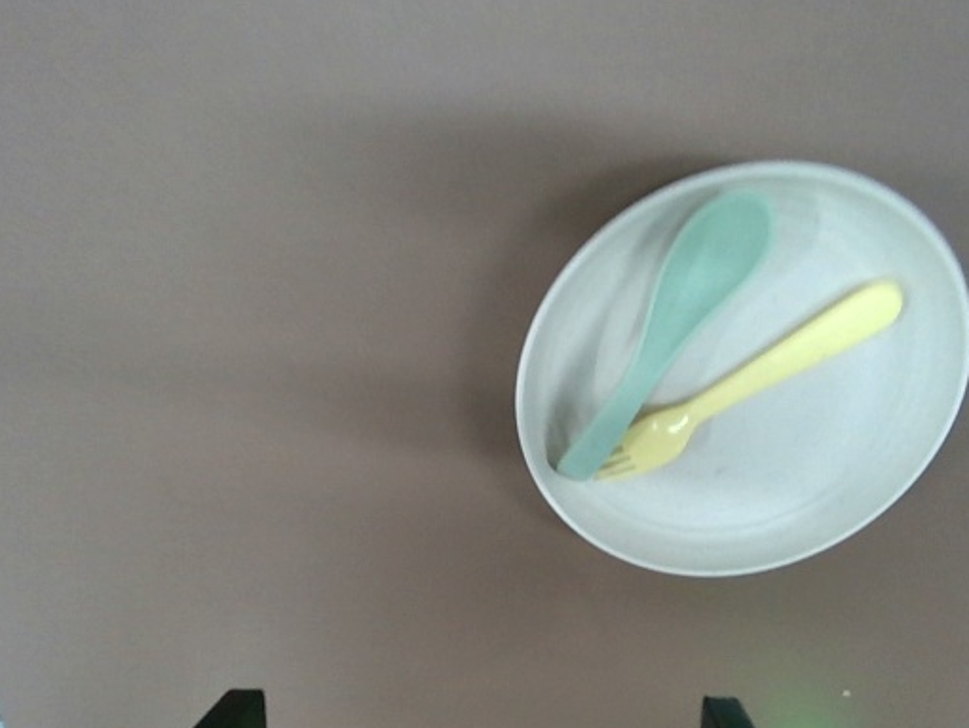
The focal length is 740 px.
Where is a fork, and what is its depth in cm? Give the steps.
Location: (658, 438)
Edge pixels: (595, 475), (901, 292)
Apparent size = √((901 - 595)² + (475 - 292)²) = 357 px
Real size ≈ 16.0 cm
Distance = focal length × real size / apparent size = 740 × 16.0 / 357 = 33.2 cm
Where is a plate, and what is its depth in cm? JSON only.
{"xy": [800, 466], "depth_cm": 37.4}
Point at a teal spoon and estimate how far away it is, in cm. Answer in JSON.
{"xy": [721, 244], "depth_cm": 30.1}
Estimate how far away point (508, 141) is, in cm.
29.3
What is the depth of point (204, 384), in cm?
34.5
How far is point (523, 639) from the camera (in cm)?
43.3
